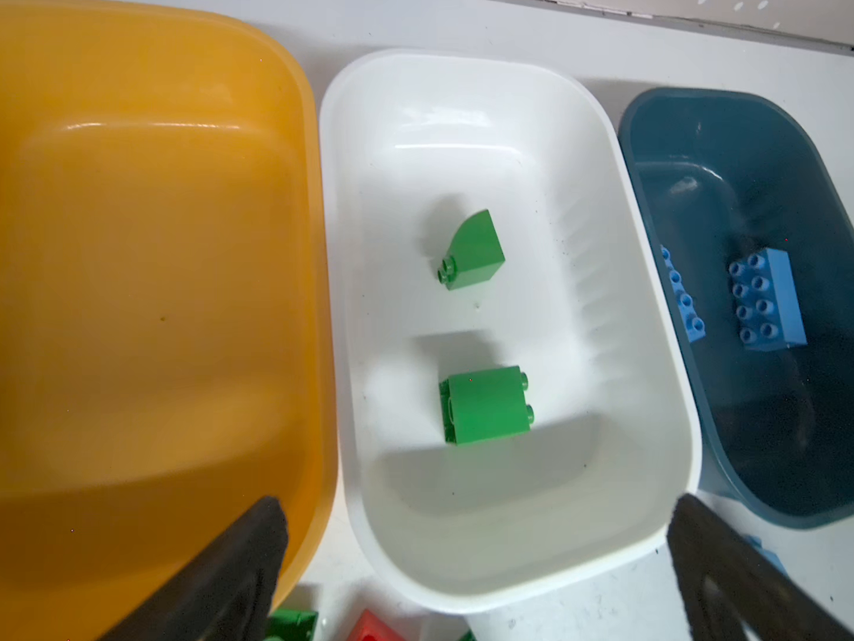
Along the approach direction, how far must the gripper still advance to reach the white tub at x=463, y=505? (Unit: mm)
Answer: 79
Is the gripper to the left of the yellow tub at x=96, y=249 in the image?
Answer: No.
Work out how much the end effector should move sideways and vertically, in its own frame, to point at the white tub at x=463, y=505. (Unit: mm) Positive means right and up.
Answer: (-4, -105)
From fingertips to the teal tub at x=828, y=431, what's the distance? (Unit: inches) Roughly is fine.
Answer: 12
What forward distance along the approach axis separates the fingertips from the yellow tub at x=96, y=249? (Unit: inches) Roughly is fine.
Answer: 5
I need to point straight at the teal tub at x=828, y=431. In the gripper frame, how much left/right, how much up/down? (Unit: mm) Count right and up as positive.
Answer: (243, -116)
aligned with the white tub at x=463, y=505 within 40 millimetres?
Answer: No.
